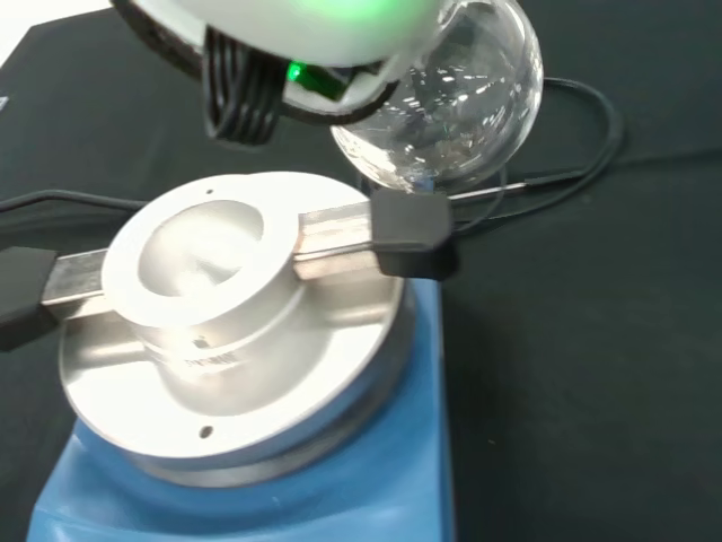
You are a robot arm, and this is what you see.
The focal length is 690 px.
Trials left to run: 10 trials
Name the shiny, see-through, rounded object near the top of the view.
a clear glass globe
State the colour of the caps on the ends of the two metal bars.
black
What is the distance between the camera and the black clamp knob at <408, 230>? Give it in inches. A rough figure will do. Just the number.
10
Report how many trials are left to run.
There are 10 trials left to run.
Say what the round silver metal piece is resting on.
The round silver metal piece is resting on a blue base.
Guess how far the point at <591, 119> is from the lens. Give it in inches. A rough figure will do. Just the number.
17
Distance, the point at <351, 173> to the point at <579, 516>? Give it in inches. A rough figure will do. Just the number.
10
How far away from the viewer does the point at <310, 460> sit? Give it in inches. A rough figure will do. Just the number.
10
